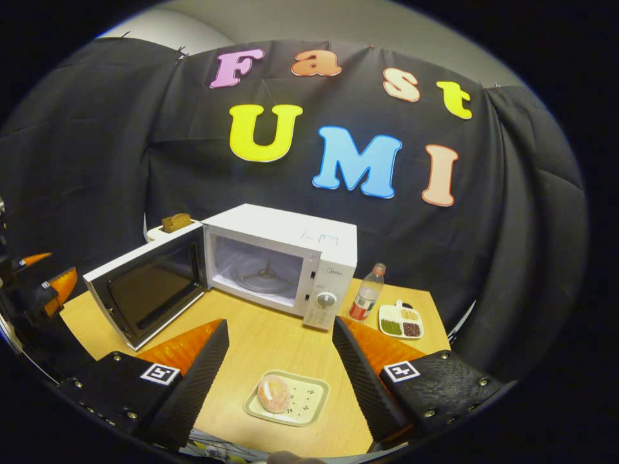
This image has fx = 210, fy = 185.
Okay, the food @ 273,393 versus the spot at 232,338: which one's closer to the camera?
The food @ 273,393
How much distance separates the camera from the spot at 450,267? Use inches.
32.7 in
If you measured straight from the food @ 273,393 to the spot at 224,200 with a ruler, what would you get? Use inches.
34.4 in
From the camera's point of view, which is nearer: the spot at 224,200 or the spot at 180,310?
The spot at 180,310
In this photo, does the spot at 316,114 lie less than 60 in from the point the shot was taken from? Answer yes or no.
Yes
